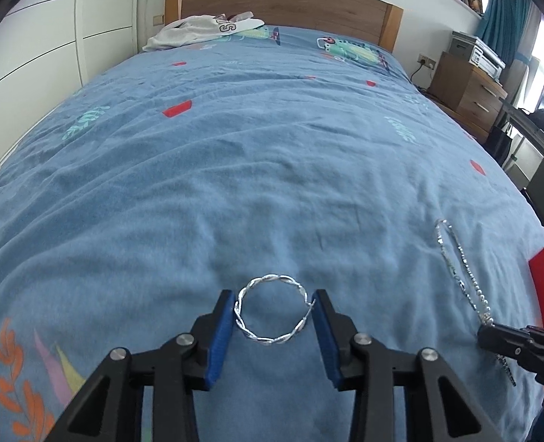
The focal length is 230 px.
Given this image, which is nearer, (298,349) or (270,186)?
(298,349)

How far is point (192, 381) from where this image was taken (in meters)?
0.06

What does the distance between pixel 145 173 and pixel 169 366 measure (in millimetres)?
162

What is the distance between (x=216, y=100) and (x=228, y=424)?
1.117ft

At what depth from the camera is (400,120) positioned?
0.36 meters

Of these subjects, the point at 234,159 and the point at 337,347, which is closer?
the point at 337,347

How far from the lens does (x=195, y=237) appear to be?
0.14 m

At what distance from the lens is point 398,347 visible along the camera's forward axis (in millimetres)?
110

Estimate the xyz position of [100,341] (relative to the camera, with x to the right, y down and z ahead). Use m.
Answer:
(-0.100, 0.067, 0.093)

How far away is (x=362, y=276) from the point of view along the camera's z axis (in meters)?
0.14

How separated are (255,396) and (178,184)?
0.508 feet

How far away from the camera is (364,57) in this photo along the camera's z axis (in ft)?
2.86

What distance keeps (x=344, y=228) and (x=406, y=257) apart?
0.174 ft

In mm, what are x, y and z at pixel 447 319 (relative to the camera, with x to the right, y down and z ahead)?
(127, 69, 120)

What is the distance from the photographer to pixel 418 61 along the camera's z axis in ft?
3.88

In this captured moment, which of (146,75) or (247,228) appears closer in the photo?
(247,228)

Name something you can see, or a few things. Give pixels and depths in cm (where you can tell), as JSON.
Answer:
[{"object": "twisted silver bracelet", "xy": [274, 278]}, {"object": "necklace", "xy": [455, 260]}, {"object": "white garment", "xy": [202, 30]}, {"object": "wooden nightstand", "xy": [466, 91]}, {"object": "blue bedspread", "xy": [278, 151], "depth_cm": 21.0}, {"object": "red box", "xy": [541, 283]}]

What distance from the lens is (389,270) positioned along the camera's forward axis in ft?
0.47
